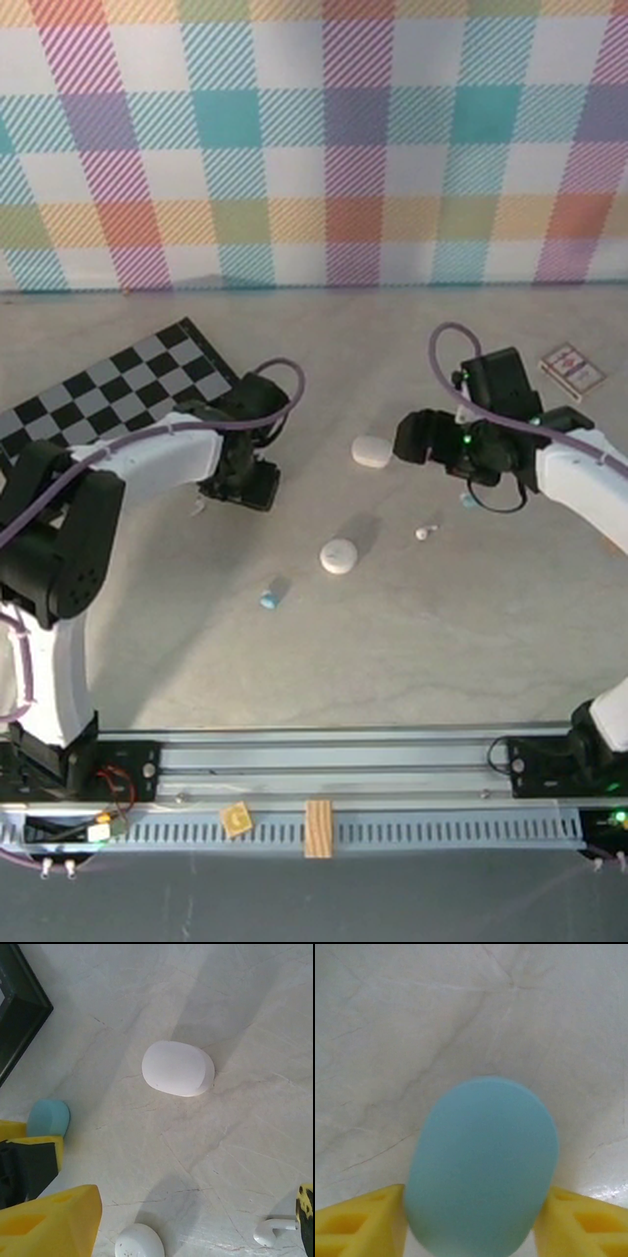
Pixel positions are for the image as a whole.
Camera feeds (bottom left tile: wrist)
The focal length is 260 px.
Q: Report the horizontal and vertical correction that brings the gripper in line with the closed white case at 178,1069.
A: To line the gripper up with the closed white case at 178,1069, it should move 1.4 centimeters to the left and 0.8 centimeters up.
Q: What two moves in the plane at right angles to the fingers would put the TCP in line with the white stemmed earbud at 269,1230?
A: To center the white stemmed earbud at 269,1230 on the tool axis, the gripper moves 5.3 centimeters to the right and 9.2 centimeters down.
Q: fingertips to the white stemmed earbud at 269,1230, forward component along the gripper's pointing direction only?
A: Along where the gripper points, the separation between its tips and the white stemmed earbud at 269,1230 is 5.6 centimeters.
